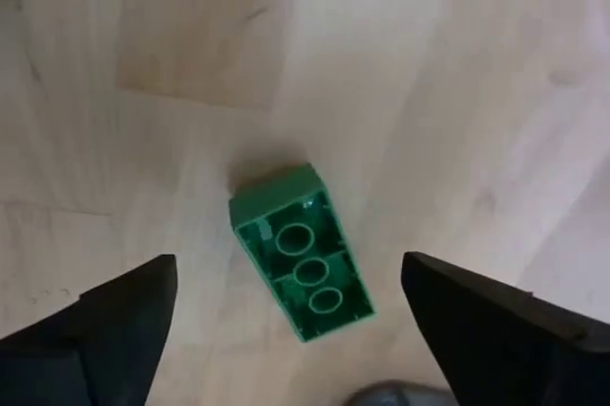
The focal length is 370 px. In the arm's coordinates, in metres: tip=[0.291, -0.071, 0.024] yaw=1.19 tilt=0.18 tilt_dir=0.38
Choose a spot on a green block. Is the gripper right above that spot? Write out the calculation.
Green block: at (303, 253)
Where the gripper would land: (282, 244)
Gap right in the picture ≈ 0.007 m
Gap up in the picture ≈ -0.005 m
Picture right, in the arm's axes = (cos(yaw), sin(yaw)) = (cos(1.19), sin(1.19)) = (0.372, 0.928)
Picture up, in the arm's axes = (-sin(yaw), cos(yaw)) = (-0.928, 0.372)
Move = gap right × picture right + gap up × picture up = 0.007 × (0.372, 0.928) + (-0.005) × (-0.928, 0.372) = (0.007, 0.005) m
New position = tip + move = (0.291, -0.071) + (0.007, 0.005) = (0.298, -0.066) m
Distance to move = √(0.007² + 0.005²) = 0.009 m
Lined up (within 0.02 m)? 0.009 < 0.02, so yes
